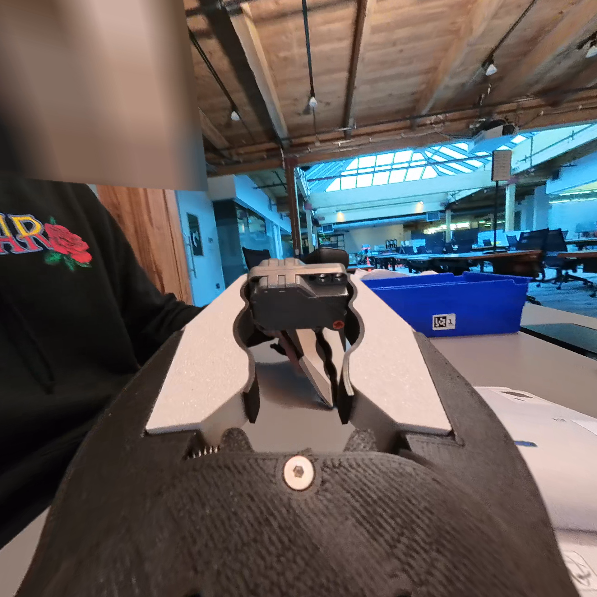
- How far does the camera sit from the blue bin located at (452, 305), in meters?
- The blue bin located at (452, 305) sits about 0.464 m away.
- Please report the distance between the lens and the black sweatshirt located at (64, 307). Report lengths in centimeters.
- Roughly 28.0 cm from the viewpoint.
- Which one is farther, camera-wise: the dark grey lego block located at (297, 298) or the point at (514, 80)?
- The point at (514, 80) is more distant.
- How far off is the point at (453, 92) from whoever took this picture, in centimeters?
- The camera is 418.5 cm from the point at (453, 92).
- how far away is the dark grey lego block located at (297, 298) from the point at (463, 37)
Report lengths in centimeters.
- approx 462.4 cm
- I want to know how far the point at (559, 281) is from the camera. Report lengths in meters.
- Estimated at 4.246 m.
